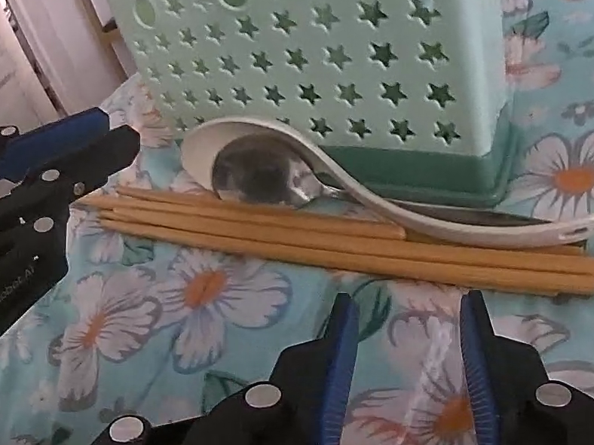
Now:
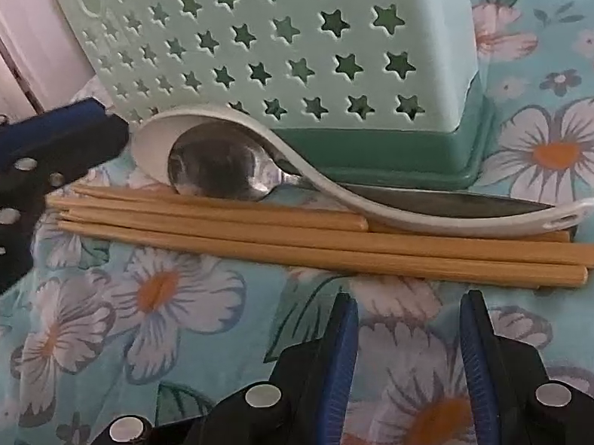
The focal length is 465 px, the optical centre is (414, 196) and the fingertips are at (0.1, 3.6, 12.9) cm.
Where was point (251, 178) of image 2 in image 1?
[293, 187]
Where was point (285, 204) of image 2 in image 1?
[326, 213]
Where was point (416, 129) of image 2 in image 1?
[451, 152]
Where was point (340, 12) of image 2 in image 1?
[390, 45]
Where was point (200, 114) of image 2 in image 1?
[253, 123]
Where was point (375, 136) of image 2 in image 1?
[413, 157]
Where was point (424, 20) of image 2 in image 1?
[466, 58]
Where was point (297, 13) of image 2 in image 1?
[349, 42]
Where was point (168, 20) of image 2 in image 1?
[224, 39]
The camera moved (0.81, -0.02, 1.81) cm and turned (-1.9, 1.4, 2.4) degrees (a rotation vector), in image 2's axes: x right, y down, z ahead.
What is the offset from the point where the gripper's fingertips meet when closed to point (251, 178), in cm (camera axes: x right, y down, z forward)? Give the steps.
Match in image 1: (293, 187)
Lens distortion: too large to triangulate
Depth ≈ 16.4 cm
Right of the camera ≈ -6.0 cm
Down from the camera ≈ -0.7 cm
Offset = (right, down, depth) - fingertips = (-6.0, -0.7, 16.4) - (0.1, 3.6, 12.9) = (-6.1, -4.3, 3.5) cm
Between the fingers? no
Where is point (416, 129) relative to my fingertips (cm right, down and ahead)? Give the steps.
Match in image 1: (451, 152)
Lens distortion: small
Corrected for the turn = (451, 152) rotated by (1.9, -1.4, -2.4) degrees = (438, 135)
Disparity in x = 438 - 416 = 22 px
Pixels from centre = 438 - 414 = 24 px
Depth = (focal length · move right - pixels from centre · move ahead) / disparity = (465 · 0.81 - 24 · 1.81) / 22 = (376.65 - 43.44) / 22 = 333.21 / 22 = 15.1 cm
Right of the camera = (x - centre x) · depth / focal length = (416 - 414) · 15.1 / 465 = 0.1 cm
Down from the camera = (y - centre y) · depth / focal length = (129 - 196) · 15.1 / 465 = -2.2 cm
Offset = (right, down, depth) - fingertips = (0.1, -2.2, 15.1) - (0.1, 3.6, 12.9) = (0.0, -5.8, 2.2) cm
Between the fingers? no
